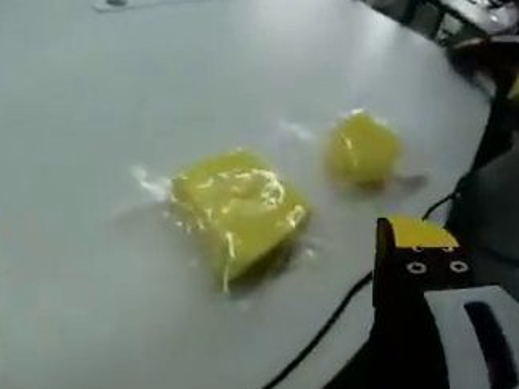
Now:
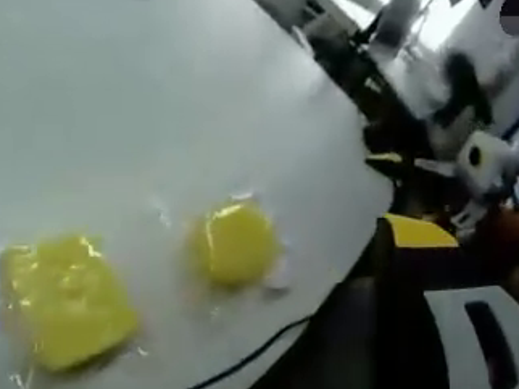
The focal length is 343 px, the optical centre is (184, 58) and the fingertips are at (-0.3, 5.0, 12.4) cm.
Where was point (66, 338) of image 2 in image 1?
[253, 231]
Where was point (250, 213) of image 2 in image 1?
[374, 121]
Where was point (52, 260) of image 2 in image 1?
[220, 172]
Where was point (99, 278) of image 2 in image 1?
[265, 176]
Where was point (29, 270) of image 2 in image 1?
[206, 185]
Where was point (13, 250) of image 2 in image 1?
[180, 178]
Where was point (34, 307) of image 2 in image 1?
[217, 213]
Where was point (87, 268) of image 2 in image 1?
[252, 173]
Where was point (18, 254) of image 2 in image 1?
[185, 180]
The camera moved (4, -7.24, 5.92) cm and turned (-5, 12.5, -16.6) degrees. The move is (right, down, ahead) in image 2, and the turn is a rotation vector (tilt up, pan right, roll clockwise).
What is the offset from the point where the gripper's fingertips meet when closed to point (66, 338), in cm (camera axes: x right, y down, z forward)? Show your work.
Same point in image 1: (253, 231)
Lens distortion: too large to triangulate
Estimated depth: about 14.3 cm
Right of the camera: about -7.0 cm
Down from the camera: about 16.6 cm
From the fingertips = (right, down, depth) - fingertips = (-7.0, 16.6, 14.3) - (-0.3, 5.0, 12.4) = (-6.7, 11.6, 1.9) cm
Between the fingers? no
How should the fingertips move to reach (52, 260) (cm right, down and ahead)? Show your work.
Same point in image 1: (220, 172)
Lens distortion: too large to triangulate
Estimated depth: about 17.8 cm
Right of the camera: about -8.4 cm
Down from the camera: about 12.8 cm
From the fingertips = (right, down, depth) - fingertips = (-8.4, 12.8, 17.8) - (-0.3, 5.0, 12.4) = (-8.1, 7.8, 5.4) cm
Between the fingers? no
